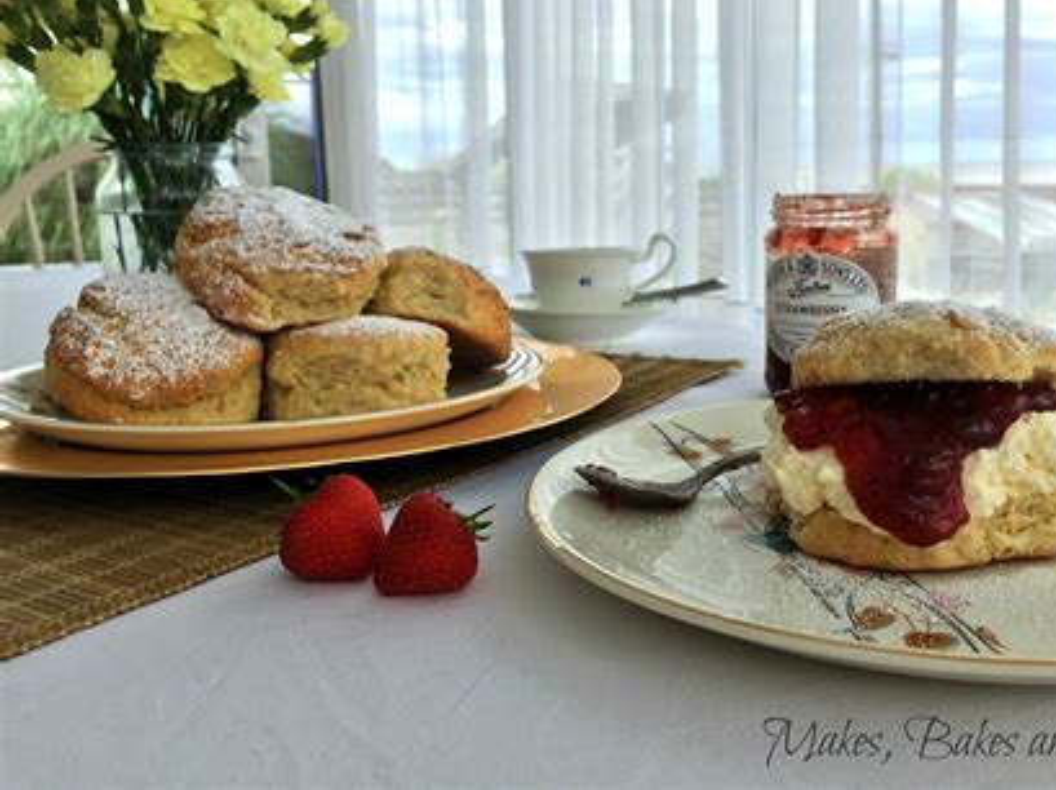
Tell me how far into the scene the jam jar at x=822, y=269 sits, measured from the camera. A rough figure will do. Looks like 94cm.
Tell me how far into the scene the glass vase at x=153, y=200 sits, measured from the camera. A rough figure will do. Looks like 103cm.
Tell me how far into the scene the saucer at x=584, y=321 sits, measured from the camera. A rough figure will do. Looks like 120cm.
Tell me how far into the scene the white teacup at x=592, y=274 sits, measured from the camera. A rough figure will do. Looks like 124cm.
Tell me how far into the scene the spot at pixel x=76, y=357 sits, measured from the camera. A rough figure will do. Looks like 85cm.
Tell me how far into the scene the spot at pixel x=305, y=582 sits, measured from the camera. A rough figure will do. Looks like 72cm.
